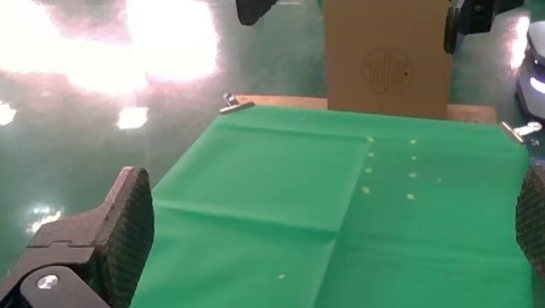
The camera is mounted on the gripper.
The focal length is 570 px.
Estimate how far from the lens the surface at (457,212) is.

82.3 cm from the camera.

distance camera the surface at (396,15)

About 146.0 cm from the camera.

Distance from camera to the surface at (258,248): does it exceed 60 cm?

yes

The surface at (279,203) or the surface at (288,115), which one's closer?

the surface at (279,203)

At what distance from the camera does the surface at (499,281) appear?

Around 71.3 cm.

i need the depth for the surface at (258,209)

The surface at (258,209) sits about 84.5 cm away.

